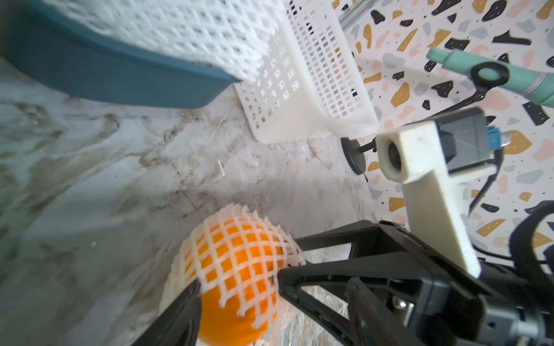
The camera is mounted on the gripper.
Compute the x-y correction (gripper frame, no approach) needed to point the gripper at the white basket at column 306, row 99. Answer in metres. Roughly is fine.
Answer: right by 0.03 metres and up by 0.07 metres
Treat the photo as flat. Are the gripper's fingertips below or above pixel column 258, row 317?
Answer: above
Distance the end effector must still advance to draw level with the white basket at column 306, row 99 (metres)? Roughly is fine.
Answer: 0.10 metres
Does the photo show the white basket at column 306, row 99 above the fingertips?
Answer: yes
